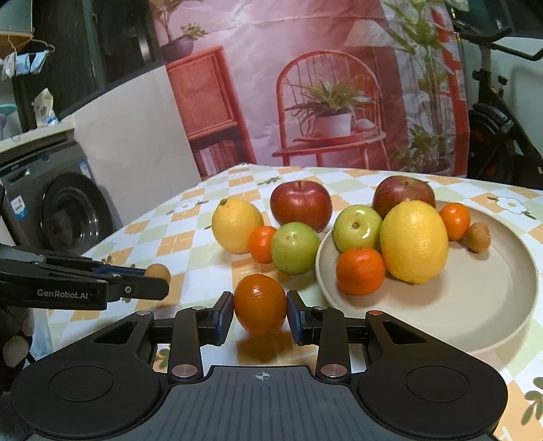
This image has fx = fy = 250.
If a scanner swept across the photo starting from its right edge, which would it reach first, the red apple located at (297, 201) or the lemon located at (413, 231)?
the lemon
If I put my fingers on the right side of the lemon, from the camera's view, are they between the lemon and the red apple located at (297, 201)?
no
If the true camera distance of the red apple located at (297, 201) were mistakenly recorded as the distance of the lemon, would the recorded value for the lemon be too low or too high?
too high
